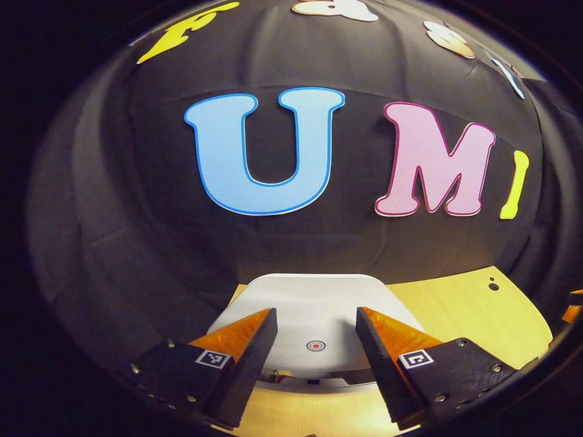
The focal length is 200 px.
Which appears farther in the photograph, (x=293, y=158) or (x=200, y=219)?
(x=200, y=219)

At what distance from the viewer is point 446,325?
0.361 meters

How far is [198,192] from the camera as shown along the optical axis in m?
0.430

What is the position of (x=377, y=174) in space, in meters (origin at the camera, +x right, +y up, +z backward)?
(0.185, 0.112, -0.385)

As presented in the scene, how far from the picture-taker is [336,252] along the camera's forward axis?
502 mm

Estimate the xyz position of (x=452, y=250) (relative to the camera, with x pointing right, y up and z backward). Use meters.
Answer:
(0.532, -0.121, -0.476)

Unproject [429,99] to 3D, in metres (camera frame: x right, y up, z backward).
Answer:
(0.302, 0.323, -0.281)

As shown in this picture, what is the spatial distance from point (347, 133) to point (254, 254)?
1.347ft

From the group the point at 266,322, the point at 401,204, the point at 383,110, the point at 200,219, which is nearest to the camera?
the point at 266,322

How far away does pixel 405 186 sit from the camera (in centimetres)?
38.5

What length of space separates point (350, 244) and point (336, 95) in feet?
1.342

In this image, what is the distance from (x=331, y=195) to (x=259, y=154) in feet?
0.616

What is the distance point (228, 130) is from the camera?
357 millimetres

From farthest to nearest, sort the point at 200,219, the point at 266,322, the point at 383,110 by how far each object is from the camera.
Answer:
1. the point at 200,219
2. the point at 383,110
3. the point at 266,322

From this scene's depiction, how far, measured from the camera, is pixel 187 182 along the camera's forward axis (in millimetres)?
419

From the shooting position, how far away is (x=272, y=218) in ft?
1.490

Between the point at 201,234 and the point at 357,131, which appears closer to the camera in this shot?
the point at 357,131

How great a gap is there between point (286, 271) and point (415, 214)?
0.401 m

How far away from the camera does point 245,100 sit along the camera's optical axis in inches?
12.85

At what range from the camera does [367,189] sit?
403 millimetres

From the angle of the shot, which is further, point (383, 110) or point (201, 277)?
point (201, 277)

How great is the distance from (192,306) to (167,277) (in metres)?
0.171

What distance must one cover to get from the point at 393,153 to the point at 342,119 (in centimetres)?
13.7
